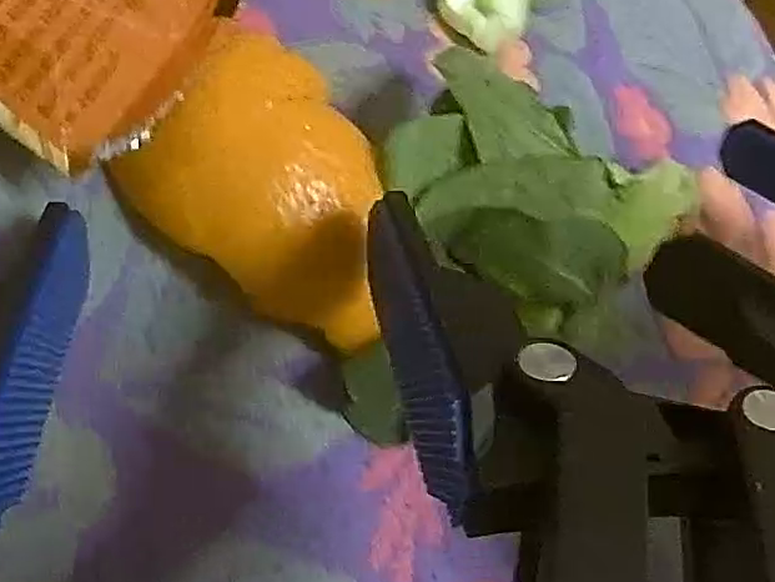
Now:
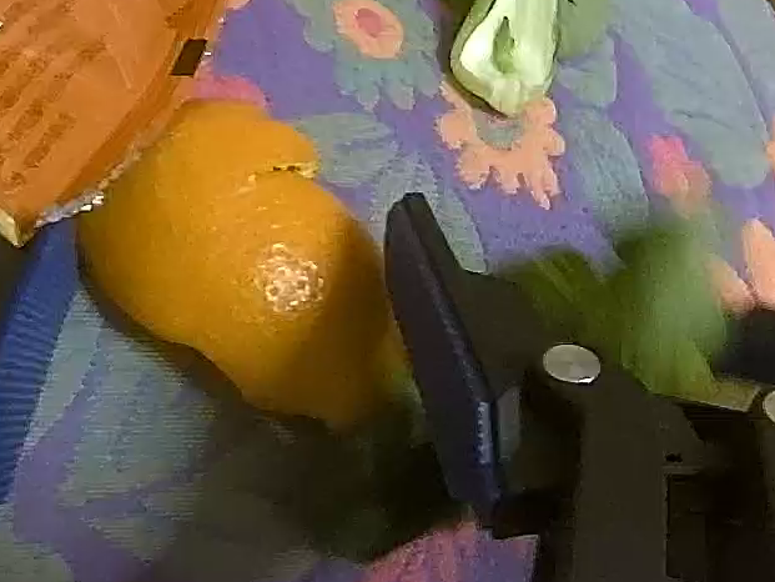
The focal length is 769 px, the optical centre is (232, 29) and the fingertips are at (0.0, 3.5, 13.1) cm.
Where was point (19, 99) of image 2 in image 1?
[71, 43]
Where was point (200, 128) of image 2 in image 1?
[223, 55]
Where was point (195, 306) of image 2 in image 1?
[214, 218]
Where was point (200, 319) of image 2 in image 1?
[218, 230]
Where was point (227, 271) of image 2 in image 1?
[244, 187]
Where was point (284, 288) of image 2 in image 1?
[294, 204]
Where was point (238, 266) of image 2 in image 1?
[254, 182]
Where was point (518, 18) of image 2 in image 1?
out of view
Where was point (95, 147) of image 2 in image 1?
[142, 86]
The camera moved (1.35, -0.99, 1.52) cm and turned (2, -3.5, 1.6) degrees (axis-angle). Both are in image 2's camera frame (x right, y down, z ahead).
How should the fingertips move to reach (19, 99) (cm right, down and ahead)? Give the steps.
Same point in image 1: (71, 43)
Lens distortion: small
With the camera's turn undone = (71, 43) rotated by (-2, 3.5, -1.6) degrees = (120, 73)
Disparity in x = 120 - 19 = 101 px
Pixels from centre = 120 - 232 = -112 px
Depth = (focal length * move right - pixels from centre * move ahead) / disparity = (769 * 1.35 - (-112) * 1.52) / 101 = (1038.15 - (-170.24)) / 101 = 1208.39 / 101 = 12.0 cm
Right of the camera = (x - centre x) * depth / focal length = (19 - 232) * 12.0 / 769 = -3.3 cm
Down from the camera = (y - centre y) * depth / focal length = (99 - 29) * 12.0 / 769 = 1.1 cm
Offset = (right, down, depth) - fingertips = (-3.3, 1.1, 12.0) - (0.0, 3.5, 13.1) = (-3.3, -2.4, -1.1) cm
Is that point where the fingertips would close? no
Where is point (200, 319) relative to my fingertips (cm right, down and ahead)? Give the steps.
Same point in image 1: (218, 230)
Lens distortion: too large to triangulate
Depth by eye: about 11.2 cm
Right of the camera: about -0.5 cm
Down from the camera: about 4.4 cm
Offset = (right, down, depth) - fingertips = (-0.5, 4.4, 11.2) - (0.0, 3.5, 13.1) = (-0.5, 0.9, -1.9) cm
Is that point where the fingertips would close? yes
